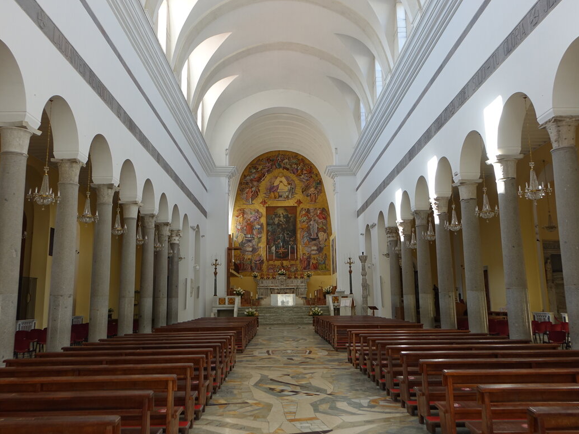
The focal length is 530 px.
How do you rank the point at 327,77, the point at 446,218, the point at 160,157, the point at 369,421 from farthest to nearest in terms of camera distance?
1. the point at 327,77
2. the point at 160,157
3. the point at 446,218
4. the point at 369,421

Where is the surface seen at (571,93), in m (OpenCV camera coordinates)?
(4.20, -1.84, 7.83)

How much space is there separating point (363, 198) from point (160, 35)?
12.9 m

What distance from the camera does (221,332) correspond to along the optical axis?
38.0ft

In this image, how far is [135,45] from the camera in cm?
1301

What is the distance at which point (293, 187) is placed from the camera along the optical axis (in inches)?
1456

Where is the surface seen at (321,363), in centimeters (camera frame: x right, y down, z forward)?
(68, 310, 1128)

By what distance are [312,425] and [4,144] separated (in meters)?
5.64

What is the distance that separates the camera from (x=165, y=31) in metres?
17.0

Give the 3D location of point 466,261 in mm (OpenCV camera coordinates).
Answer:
(3964, 996, 11916)

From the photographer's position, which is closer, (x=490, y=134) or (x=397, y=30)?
(x=490, y=134)

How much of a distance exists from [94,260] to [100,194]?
1.45 m

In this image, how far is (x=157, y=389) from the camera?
5131 mm

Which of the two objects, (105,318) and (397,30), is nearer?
(105,318)

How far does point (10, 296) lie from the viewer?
23.9 feet

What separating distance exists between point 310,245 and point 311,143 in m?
7.13

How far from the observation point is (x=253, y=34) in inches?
855

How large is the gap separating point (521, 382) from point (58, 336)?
7.45 meters

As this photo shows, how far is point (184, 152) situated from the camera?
805 inches

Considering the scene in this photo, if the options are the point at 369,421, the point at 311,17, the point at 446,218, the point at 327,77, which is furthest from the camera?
the point at 327,77

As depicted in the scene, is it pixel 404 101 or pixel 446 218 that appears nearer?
pixel 446 218

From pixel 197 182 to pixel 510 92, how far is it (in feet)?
56.4

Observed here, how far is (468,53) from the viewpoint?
1113cm
